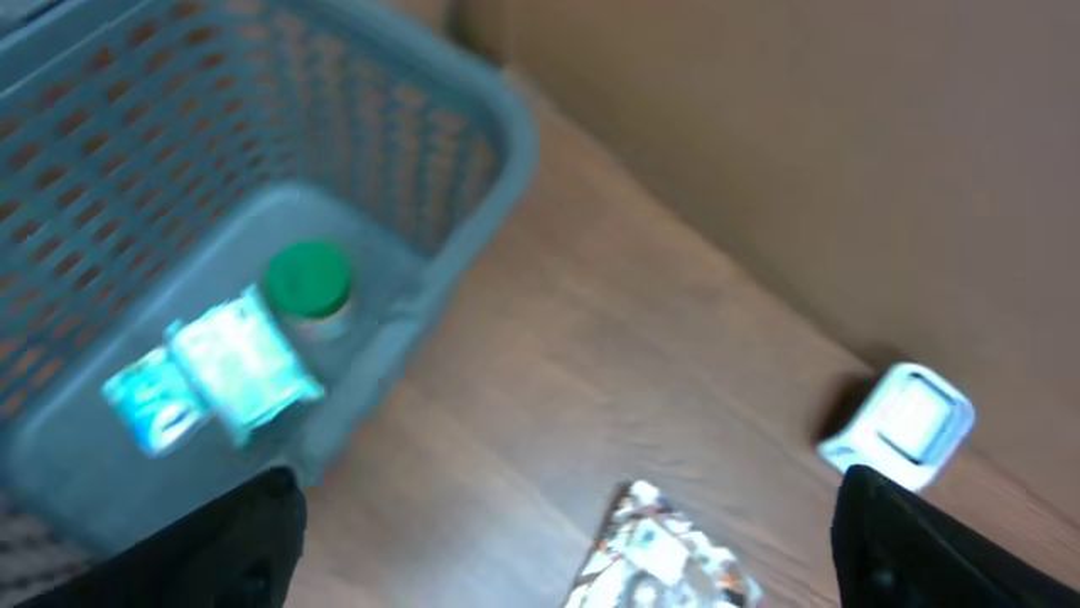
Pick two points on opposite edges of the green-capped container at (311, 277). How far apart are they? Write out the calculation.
Real size ≈ 7.0 cm
Edge pixels: (264, 294), (352, 288)
Size in the image = √((352 - 264)² + (294 - 288)²) = 88 px
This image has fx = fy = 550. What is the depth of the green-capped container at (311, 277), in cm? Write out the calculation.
Distance from the camera = focal length × real size / size in the image = 550 × 7.0 / 88 = 43.8 cm
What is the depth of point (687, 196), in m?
0.706
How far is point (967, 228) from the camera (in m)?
0.499
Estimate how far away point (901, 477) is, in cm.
56.4
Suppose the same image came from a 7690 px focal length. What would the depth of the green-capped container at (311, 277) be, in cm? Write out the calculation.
Distance from the camera = focal length × real size / size in the image = 7690 × 7.0 / 88 = 611.7 cm
